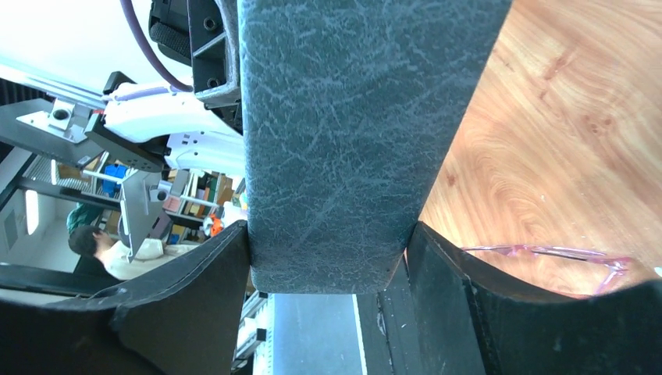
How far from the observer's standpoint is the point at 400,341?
434mm

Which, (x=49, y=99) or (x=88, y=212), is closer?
(x=49, y=99)

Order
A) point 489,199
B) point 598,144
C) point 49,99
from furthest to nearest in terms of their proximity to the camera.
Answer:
point 49,99
point 489,199
point 598,144

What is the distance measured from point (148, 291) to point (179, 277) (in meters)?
0.012

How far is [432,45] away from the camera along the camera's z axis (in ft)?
0.268

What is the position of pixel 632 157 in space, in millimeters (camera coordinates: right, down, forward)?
(251, -23, 273)

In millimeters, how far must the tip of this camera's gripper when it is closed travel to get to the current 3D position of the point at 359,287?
35

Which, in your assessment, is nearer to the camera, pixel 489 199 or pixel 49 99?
pixel 489 199

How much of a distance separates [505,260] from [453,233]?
7.8 centimetres

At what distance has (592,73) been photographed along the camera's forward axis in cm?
32.1

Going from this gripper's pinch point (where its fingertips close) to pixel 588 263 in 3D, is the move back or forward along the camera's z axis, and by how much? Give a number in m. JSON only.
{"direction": "forward", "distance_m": 0.130}

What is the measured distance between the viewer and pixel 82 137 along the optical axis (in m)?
0.769

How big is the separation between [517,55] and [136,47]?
698 mm

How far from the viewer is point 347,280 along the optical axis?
14.8 cm

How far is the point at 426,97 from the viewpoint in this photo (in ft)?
0.297

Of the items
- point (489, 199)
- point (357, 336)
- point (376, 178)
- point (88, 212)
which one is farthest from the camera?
point (88, 212)

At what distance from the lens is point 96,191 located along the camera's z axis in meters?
4.074

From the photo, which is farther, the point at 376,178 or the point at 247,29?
the point at 376,178

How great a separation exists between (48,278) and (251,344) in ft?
13.499

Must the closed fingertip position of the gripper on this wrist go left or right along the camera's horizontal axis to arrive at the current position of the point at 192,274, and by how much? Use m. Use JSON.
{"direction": "left", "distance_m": 0.028}

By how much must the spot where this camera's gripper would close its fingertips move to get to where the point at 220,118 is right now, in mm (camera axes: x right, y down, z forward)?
(-107, -89, 202)

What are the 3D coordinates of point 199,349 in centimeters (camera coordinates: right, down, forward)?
(-3.3, 4.2, 8.6)

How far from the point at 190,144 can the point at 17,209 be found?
16.427 ft

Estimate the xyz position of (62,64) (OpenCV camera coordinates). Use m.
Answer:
(-0.560, -0.256, 0.701)

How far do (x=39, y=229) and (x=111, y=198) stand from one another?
99.9 cm

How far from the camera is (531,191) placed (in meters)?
0.342

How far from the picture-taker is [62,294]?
143.45 inches
